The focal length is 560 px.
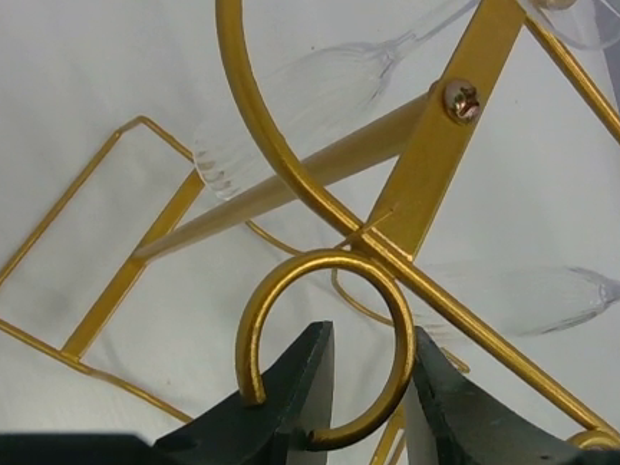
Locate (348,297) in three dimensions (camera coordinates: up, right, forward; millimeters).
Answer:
(-56, 33, 475)

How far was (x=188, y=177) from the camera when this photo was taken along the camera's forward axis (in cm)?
42.3

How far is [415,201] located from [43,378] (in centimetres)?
32.2

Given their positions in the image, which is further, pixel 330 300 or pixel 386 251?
pixel 330 300

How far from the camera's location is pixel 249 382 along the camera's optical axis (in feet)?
0.31

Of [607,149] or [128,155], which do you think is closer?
[128,155]

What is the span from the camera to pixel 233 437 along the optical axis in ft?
0.25

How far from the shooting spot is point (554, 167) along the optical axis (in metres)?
0.63

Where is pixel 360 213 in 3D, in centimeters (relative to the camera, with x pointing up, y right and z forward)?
(1.7, 4.6, 49.8)

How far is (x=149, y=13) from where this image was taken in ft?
1.42

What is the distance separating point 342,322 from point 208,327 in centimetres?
11.6

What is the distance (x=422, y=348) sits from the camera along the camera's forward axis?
0.393ft

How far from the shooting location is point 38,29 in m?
0.40

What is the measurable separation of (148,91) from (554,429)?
1.719 ft

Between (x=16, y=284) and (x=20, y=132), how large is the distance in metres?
0.10

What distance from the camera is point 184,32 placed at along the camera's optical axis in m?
0.45

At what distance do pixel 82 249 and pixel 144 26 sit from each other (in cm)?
17.0

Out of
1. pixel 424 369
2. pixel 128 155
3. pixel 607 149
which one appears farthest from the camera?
pixel 607 149

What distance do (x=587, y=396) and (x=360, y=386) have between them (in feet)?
1.04

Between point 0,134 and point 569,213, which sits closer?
point 0,134

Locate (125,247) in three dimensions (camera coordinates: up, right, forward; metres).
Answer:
(-0.011, -0.127, 0.402)

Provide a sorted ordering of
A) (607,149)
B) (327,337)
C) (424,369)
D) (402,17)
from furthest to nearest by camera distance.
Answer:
(607,149) > (402,17) > (327,337) > (424,369)

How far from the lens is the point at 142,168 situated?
0.41 metres
